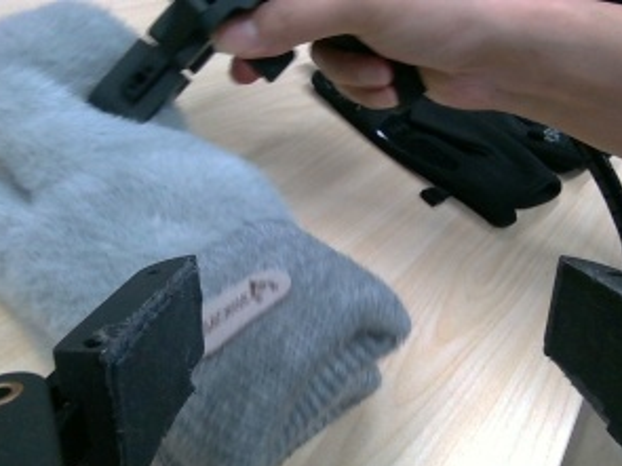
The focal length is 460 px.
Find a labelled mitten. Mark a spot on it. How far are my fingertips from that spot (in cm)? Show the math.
Where the fingertips would meet: at (374, 283), depth ≈ 11.4 cm
Labelled mitten: at (104, 195), depth ≈ 17.0 cm
Ahead = object depth - fingertip depth = 17.0 - 11.4 = 5.6 cm
Right of the fingertips ≈ -9.6 cm
Down from the fingertips ≈ -2.9 cm
Total distance = √(ahead² + right² + down²) = √(5.6² + (-9.6)² + (-2.9)²) = 11.5 cm
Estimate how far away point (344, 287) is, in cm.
14.8
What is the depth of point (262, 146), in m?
0.298
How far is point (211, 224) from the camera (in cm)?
16.3
